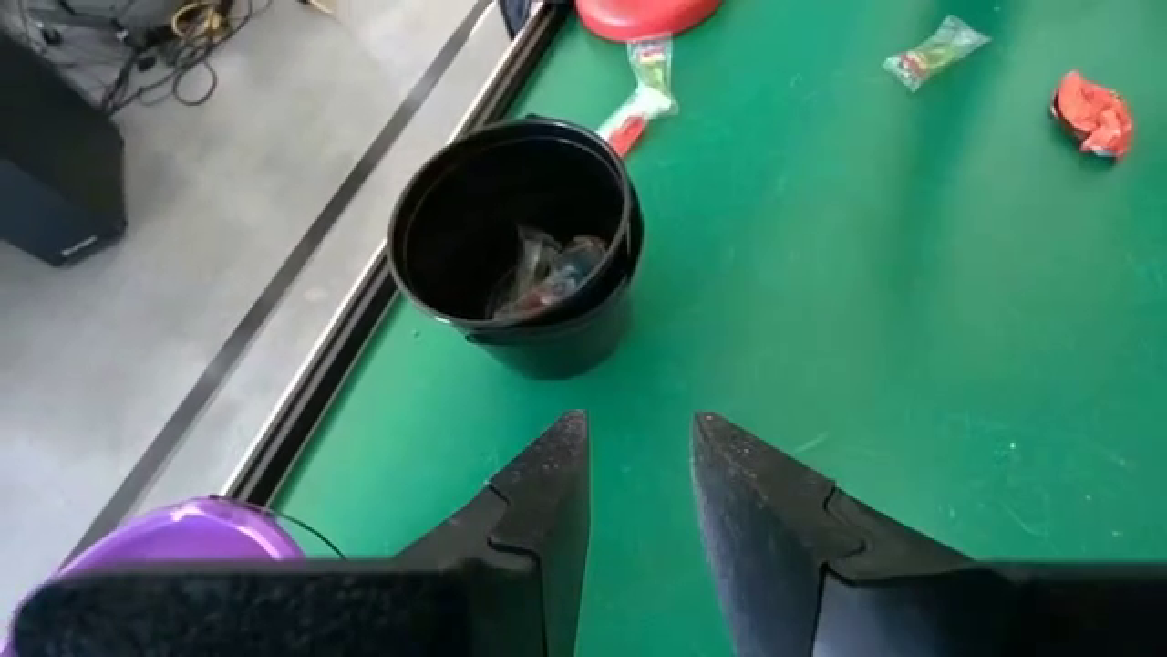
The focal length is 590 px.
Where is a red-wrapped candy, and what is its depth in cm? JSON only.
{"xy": [1091, 110], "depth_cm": 39.7}
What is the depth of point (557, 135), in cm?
36.8
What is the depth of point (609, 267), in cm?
31.1
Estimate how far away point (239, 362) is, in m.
1.580
